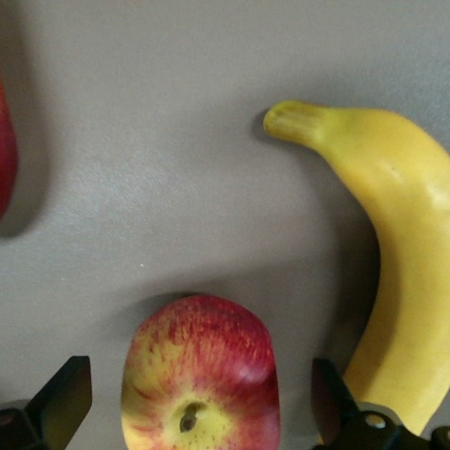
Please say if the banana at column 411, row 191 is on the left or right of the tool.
right

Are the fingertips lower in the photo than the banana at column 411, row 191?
yes

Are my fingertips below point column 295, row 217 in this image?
yes

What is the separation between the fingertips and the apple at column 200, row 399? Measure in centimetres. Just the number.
2.7

